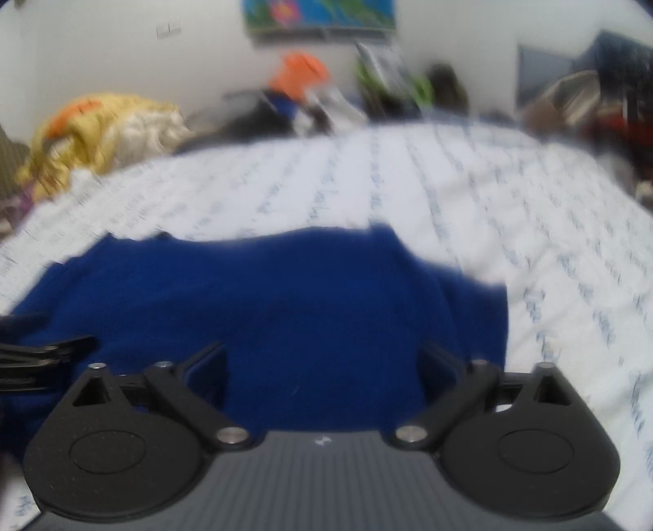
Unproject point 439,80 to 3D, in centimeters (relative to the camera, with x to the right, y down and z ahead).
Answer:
(99.2, -167.5, 208.6)

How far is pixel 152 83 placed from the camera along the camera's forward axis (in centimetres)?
154.3

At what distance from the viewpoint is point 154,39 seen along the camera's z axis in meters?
1.352

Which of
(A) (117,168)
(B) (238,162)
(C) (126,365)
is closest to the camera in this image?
(C) (126,365)

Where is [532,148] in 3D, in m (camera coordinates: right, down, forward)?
(0.445, -0.270, 0.495)

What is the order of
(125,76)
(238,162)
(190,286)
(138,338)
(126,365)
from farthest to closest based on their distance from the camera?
(125,76), (238,162), (190,286), (138,338), (126,365)

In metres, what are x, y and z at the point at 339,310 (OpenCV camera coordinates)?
(0.010, 0.022, 0.196)

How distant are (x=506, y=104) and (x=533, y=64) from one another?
1.486ft

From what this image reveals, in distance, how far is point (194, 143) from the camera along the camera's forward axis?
27.04 inches

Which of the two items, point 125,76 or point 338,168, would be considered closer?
point 338,168

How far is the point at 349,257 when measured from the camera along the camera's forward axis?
241mm

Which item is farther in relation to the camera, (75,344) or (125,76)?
(125,76)

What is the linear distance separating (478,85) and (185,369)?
109.92 inches

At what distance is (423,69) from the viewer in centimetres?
215.5

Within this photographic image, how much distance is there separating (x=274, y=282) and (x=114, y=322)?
0.138 m

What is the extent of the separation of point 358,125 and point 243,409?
0.751 meters

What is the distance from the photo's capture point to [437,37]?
2013 millimetres

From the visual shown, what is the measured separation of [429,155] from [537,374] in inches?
18.84

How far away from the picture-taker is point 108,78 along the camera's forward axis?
135.2 cm

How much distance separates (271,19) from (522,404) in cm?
242.7

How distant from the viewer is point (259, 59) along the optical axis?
1.740m

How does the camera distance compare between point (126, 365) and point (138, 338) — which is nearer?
point (126, 365)

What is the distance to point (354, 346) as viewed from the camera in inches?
6.91
